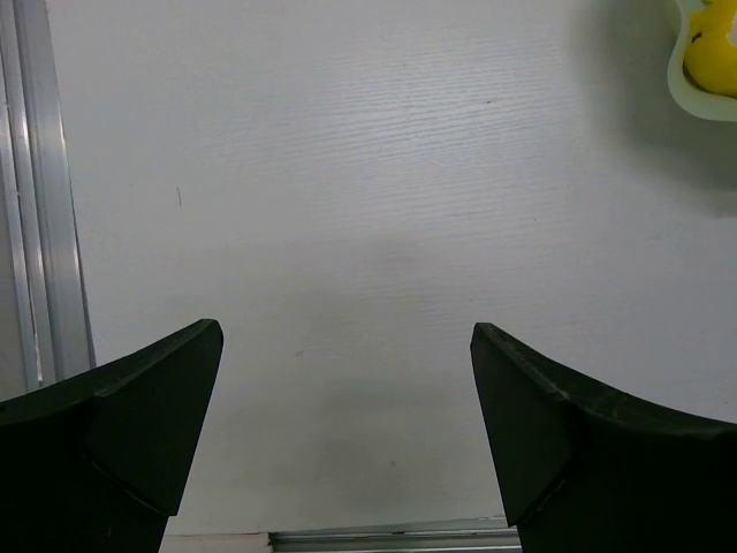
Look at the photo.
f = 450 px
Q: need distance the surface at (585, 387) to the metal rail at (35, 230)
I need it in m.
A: About 0.398 m
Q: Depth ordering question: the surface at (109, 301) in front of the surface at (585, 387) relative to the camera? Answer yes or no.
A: No
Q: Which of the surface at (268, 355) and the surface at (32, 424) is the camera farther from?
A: The surface at (268, 355)
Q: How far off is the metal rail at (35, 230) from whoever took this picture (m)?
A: About 0.347 m
